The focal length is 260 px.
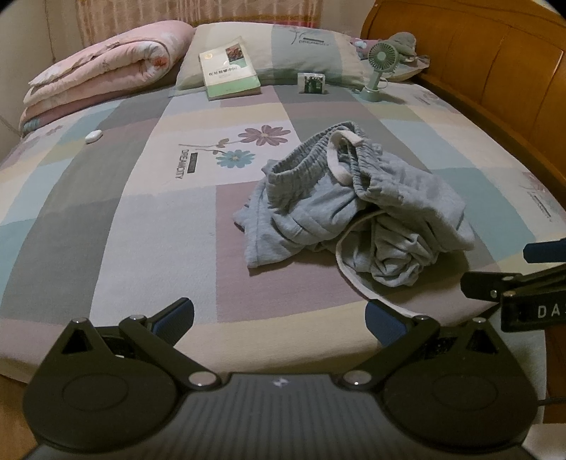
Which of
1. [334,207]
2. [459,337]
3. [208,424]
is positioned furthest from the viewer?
[334,207]

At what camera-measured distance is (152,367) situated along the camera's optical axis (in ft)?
0.193

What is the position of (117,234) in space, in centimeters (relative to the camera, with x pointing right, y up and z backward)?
(-24.6, 0.5, -34.6)

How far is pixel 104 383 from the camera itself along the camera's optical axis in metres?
0.049

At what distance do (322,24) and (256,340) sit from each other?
260.9 centimetres

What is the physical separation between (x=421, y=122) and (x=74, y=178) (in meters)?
0.913

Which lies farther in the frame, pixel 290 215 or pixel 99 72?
pixel 99 72

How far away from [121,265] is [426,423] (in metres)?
0.365

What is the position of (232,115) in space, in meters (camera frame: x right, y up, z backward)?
(-0.119, 0.309, -0.614)

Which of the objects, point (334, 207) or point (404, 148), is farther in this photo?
point (404, 148)

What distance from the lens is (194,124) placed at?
0.584 meters

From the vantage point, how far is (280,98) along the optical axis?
2.290 feet

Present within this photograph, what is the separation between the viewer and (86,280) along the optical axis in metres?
0.292

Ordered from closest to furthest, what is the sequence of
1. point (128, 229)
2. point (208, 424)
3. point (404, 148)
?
point (208, 424) < point (128, 229) < point (404, 148)

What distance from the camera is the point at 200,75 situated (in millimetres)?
793

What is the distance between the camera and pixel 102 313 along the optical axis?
0.263 m

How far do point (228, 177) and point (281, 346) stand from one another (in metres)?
0.292

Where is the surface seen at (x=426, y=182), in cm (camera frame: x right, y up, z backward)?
(18.2, 6.9, -28.8)

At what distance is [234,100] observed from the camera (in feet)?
2.283

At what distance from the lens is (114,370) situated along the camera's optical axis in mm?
55

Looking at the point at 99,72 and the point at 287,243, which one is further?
the point at 99,72

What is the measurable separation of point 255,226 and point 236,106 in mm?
491

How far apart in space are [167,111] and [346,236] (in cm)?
66.1
